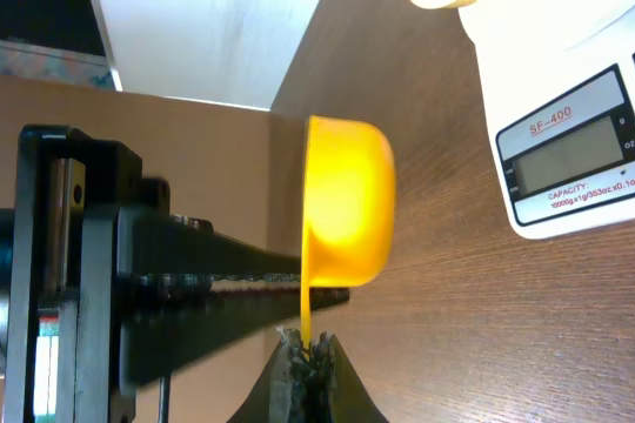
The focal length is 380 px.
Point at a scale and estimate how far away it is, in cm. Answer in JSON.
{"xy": [589, 100], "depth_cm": 16.9}
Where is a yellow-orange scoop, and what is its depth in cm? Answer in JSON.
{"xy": [348, 186], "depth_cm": 10.2}
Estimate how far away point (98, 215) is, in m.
0.105
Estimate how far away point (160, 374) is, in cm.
10.7
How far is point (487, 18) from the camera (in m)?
0.210
